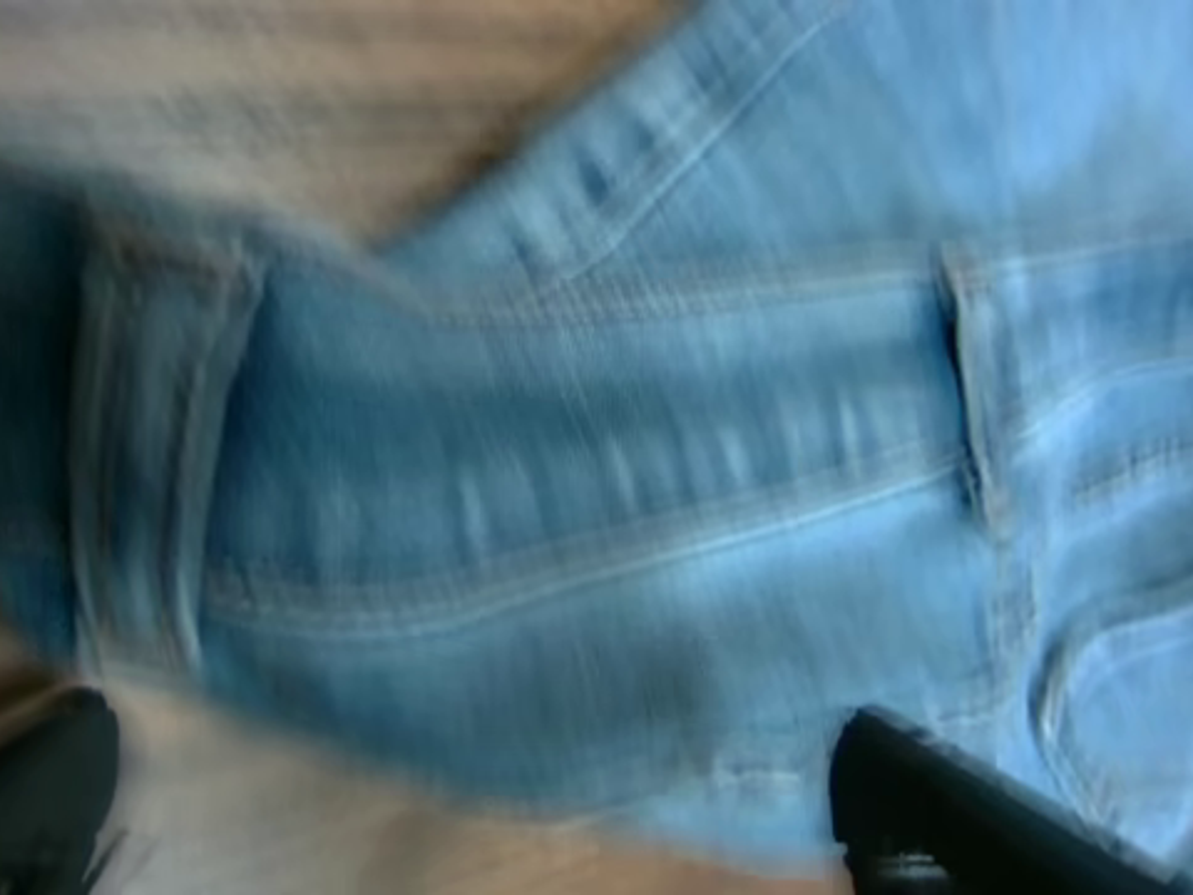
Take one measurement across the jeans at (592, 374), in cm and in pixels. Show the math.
Physical span ≈ 13.3 cm
Endpoints: (592, 93), (592, 814)
Apparent span = 814 - 93 = 721 px
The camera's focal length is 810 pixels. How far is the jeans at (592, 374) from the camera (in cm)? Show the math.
Distance = focal length * physical span / apparent span = 810 * 13.3 / 721 = 14.9 cm
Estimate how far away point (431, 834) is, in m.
0.138
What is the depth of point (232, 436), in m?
0.103
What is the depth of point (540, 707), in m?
0.140
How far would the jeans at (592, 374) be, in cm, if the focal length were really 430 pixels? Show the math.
Distance = focal length * physical span / apparent span = 430 * 13.3 / 721 = 7.9 cm
